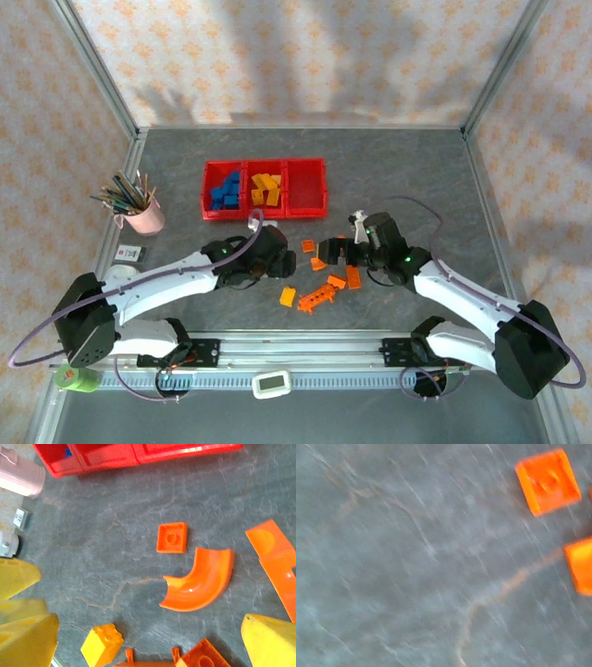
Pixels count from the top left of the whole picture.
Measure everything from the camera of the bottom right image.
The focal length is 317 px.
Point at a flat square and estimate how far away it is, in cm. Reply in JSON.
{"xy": [548, 481], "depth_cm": 19.8}
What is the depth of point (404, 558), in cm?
18.3
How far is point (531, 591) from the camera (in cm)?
20.1
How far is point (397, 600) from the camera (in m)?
0.181
